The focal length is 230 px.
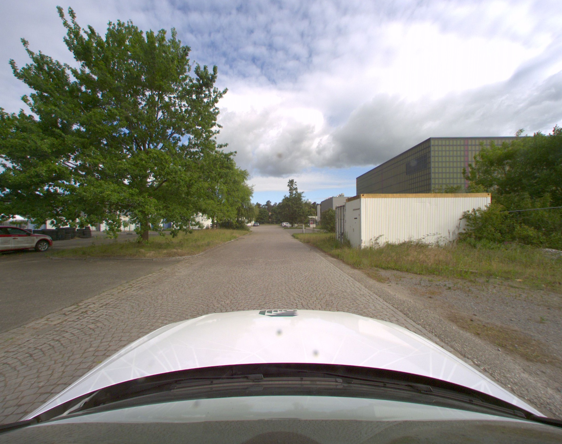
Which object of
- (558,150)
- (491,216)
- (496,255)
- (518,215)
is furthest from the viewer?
(558,150)

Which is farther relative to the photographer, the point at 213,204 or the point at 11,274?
the point at 213,204

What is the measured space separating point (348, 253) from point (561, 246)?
7969 millimetres

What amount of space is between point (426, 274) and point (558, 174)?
11.0m

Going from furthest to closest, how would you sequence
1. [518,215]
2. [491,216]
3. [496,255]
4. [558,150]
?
[558,150]
[518,215]
[491,216]
[496,255]

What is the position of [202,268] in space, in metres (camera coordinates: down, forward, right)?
(1.66, 8.44, -2.87)

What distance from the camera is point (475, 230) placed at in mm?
11023

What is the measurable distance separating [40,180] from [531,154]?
74.3 feet

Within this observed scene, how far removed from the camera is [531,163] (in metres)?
12.9

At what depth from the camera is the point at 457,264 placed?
6.94m

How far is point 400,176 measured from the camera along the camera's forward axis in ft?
105

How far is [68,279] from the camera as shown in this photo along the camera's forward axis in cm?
660

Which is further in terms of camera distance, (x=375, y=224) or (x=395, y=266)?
(x=375, y=224)

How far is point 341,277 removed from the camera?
6648mm

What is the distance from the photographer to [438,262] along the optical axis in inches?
302

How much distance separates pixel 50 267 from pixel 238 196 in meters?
22.0

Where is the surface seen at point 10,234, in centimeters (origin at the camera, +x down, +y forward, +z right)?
(63, 1114, -1335)

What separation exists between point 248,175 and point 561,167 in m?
27.2

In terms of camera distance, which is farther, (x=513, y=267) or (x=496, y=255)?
(x=496, y=255)

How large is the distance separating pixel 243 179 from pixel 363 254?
2540cm

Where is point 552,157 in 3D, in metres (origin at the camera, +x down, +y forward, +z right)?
(-3.22, 12.09, 13.64)

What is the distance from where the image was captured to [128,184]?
11215 mm

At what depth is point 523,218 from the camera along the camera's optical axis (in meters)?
10.9
